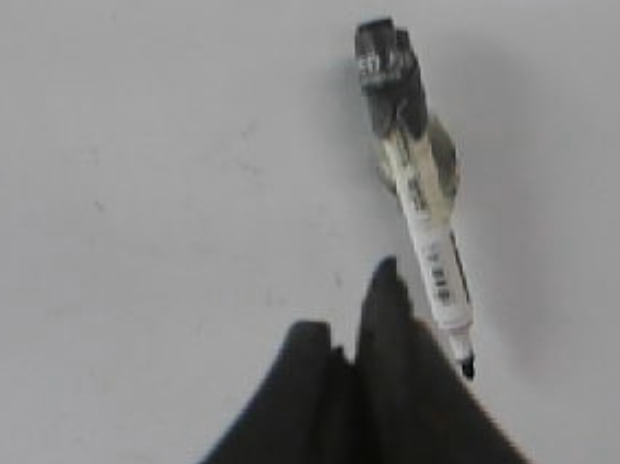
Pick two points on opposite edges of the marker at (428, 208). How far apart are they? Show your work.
Physical size ≈ 13.7 cm
Opposite edges: (382, 21), (471, 378)
Apparent size = √((471 - 382)² + (378 - 21)²) = 368 px
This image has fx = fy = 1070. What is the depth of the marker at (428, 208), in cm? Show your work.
Depth = focal length · physical size / apparent size = 1070 · 13.7 / 368 = 39.8 cm
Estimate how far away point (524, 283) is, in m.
0.40
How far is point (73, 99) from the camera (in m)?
0.39
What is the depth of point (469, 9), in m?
0.39
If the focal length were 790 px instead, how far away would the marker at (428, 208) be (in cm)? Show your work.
Depth = focal length · physical size / apparent size = 790 · 13.7 / 368 = 29.4 cm
